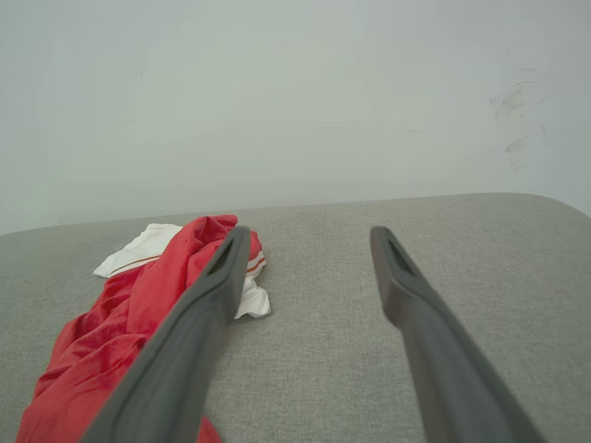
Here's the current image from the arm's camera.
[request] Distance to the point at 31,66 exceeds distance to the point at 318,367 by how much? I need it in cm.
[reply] 40
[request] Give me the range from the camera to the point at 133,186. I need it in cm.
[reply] 74
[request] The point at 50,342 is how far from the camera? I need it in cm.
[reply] 29
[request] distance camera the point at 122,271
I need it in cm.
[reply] 35
